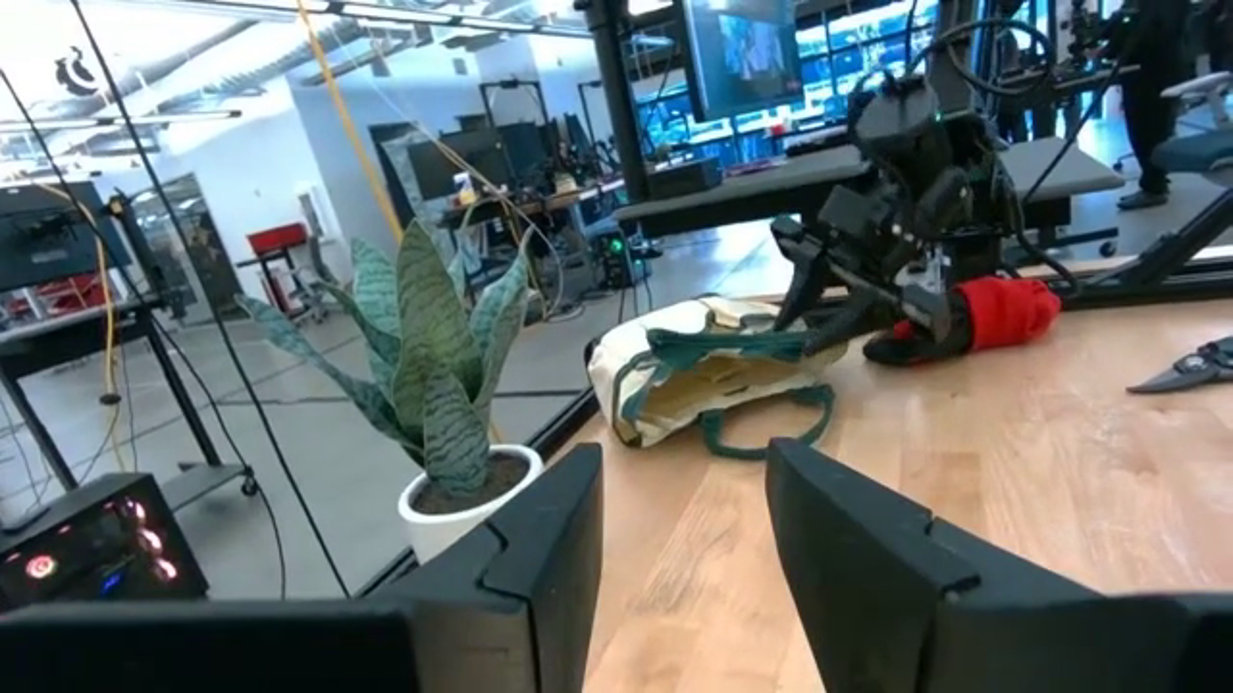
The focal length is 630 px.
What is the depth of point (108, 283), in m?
2.399
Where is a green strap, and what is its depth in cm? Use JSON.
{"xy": [812, 395], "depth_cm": 56.1}
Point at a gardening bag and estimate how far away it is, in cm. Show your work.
Pixel: (696, 359)
Endpoints: (587, 361), (828, 390)
Size in pixels = √((828 − 587)² + (390 − 361)²) = 243 px
Physical size ≈ 22.1 cm
Depth = focal length × physical size ÷ size in pixels = 630 × 22.1 ÷ 243 = 57.3 cm
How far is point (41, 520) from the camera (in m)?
1.886
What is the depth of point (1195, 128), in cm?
312.9
